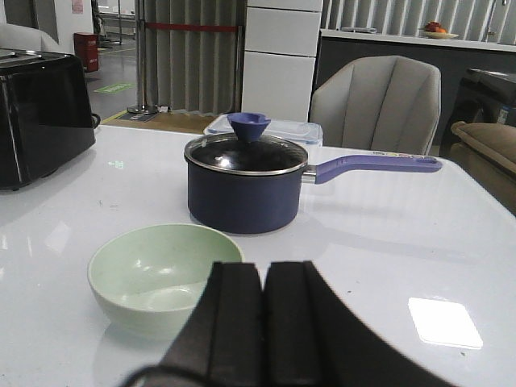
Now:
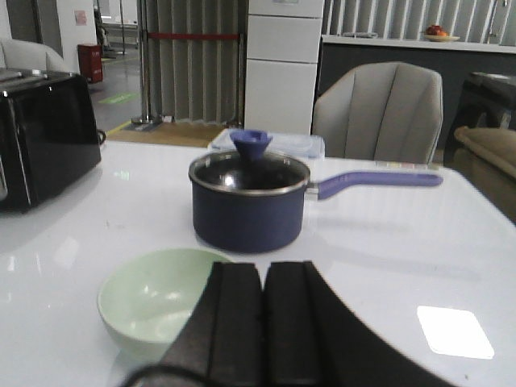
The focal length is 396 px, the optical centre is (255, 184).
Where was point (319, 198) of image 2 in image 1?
[316, 183]
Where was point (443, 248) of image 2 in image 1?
[439, 234]
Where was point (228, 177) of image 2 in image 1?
[224, 158]
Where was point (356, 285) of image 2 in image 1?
[352, 266]
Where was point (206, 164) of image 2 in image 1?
[202, 145]
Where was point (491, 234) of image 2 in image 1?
[487, 221]
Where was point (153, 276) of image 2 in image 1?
[146, 252]
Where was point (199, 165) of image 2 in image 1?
[195, 146]
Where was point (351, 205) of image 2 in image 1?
[347, 191]
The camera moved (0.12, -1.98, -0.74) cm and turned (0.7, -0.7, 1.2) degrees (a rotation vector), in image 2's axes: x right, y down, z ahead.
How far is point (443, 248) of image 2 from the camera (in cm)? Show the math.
Same point in image 1: (439, 234)
Lens distortion: small
With the camera's turn undone = (439, 234) rotated by (-0.7, 0.7, -1.2) degrees = (446, 235)
Shift in y = 235 - 248 = -13 px
Pixels from centre = 235 - 184 = 51 px
Depth = (focal length * move down - pixels from centre * move ahead) / shift = (396 * (-1.98) - 51 * (-0.74)) / (-13) = (-784.08 - (-37.74)) / (-13) = -746.34 / (-13) = 57.4 cm
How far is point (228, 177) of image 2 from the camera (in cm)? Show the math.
Same point in image 1: (224, 158)
Lens distortion: small
With the camera's turn undone = (224, 158) rotated by (-0.7, 0.7, -1.2) degrees = (228, 163)
Shift in y = 163 - 177 = -14 px
Pixels from centre = 163 - 184 = -21 px
Depth = (focal length * move down - pixels from centre * move ahead) / shift = (396 * (-1.98) - (-21) * (-0.74)) / (-14) = (-784.08 - 15.54) / (-14) = -799.62 / (-14) = 57.1 cm
